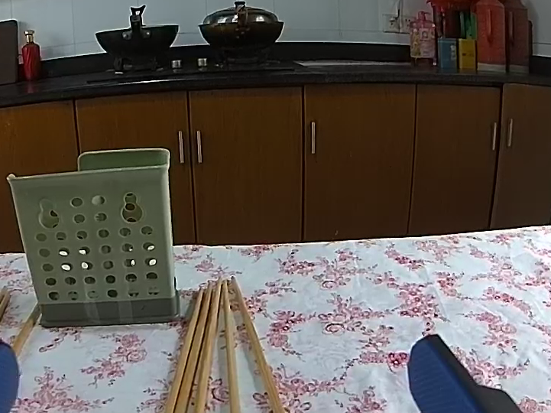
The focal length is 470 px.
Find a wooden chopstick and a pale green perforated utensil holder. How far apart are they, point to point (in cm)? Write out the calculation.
Wooden chopstick: pixel (257, 350), depth ~ 35.3 cm
Pale green perforated utensil holder: pixel (96, 226), depth ~ 36.9 cm
Difference across the image ~ 16.0 cm
Depth difference = 36.9 - 35.3 = 1.6 cm
Total distance = sqrt(difference across the image**2 + depth difference**2) = sqrt(16.0**2 + 1.6**2) = 16.1 cm
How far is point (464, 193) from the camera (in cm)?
161.4
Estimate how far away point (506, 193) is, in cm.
161.7
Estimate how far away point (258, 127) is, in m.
1.510
